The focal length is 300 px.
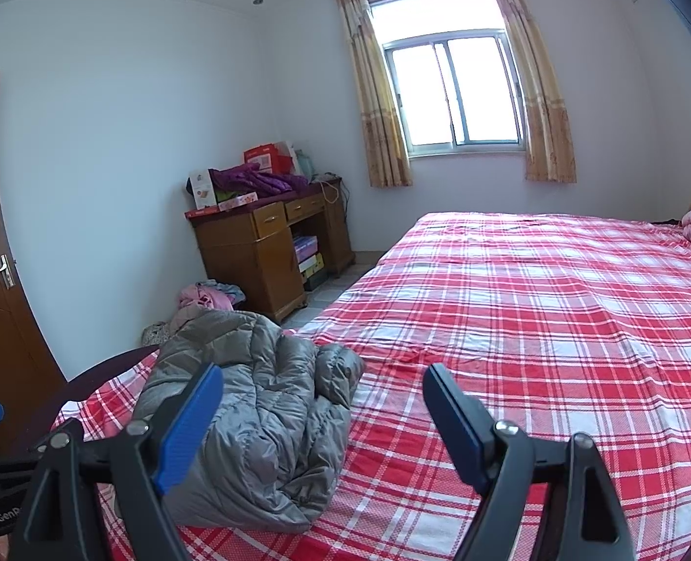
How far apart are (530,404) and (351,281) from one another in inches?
77.90

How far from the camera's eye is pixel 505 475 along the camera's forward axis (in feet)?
0.18

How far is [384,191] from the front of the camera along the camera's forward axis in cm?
228.8

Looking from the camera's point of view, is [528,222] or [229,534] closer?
[229,534]

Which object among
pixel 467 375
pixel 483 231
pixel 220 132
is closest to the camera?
pixel 467 375

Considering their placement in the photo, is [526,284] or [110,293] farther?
[110,293]

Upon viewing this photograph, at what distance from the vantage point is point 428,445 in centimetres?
31.1

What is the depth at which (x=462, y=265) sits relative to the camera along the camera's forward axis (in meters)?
0.77

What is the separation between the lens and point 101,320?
3.966 feet

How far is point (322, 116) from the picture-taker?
2225 mm

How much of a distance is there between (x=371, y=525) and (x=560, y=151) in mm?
2204

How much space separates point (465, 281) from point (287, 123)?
2324 millimetres

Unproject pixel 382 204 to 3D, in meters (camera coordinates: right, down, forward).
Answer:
(0.299, -0.603, 2.340)

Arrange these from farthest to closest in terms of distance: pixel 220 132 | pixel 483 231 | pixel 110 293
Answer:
pixel 220 132 > pixel 110 293 > pixel 483 231

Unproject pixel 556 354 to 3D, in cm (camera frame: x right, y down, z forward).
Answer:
(33.5, 11.3, 37.9)

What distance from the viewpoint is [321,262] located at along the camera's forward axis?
2.31 metres

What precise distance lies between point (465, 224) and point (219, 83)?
198.9cm

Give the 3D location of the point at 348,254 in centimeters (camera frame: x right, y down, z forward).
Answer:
(2.3, -22.3, 254.5)

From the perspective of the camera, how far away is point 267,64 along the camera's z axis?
2.16 m

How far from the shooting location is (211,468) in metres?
0.20

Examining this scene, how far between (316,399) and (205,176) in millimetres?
1689

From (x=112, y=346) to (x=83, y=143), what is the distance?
1.14 meters

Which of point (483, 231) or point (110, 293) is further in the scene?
point (110, 293)
